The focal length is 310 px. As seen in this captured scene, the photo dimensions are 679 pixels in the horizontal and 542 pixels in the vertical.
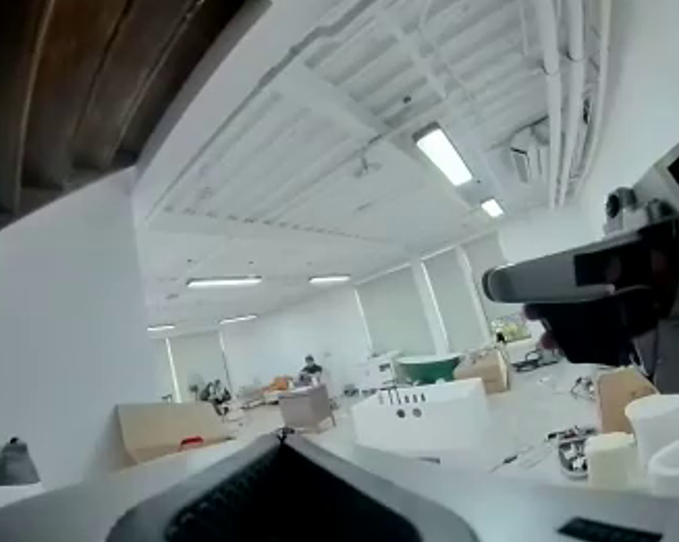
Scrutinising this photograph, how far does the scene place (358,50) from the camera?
5.168 feet

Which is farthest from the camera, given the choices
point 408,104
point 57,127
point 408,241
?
point 408,241

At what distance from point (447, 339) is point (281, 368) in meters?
3.307

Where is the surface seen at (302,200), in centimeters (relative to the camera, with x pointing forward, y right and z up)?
(292.0, -34.3, 67.1)

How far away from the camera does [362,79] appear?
1803 millimetres

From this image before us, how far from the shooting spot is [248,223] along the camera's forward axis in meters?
3.188

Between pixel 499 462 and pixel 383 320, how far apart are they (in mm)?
3602

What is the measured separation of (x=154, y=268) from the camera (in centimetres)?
345.6

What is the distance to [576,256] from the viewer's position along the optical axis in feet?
0.517

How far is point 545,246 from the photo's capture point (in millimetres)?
4921

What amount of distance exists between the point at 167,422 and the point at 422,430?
9.537 ft

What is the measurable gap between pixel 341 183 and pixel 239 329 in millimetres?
4563

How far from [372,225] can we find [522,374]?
358.6 cm

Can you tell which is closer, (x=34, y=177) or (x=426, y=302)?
(x=34, y=177)

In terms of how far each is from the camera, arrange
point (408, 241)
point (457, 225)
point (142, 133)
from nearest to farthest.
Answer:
point (142, 133)
point (457, 225)
point (408, 241)

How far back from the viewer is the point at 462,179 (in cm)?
279.5

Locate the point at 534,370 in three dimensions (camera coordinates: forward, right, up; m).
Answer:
(4.982, 3.395, -1.653)

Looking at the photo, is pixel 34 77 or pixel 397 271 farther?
pixel 397 271

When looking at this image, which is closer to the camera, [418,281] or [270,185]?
[270,185]

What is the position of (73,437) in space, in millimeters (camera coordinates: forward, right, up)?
(968, -1143, -739)

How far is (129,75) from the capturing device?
37.86 inches

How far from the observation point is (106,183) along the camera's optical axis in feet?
4.797

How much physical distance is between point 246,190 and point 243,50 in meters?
1.580
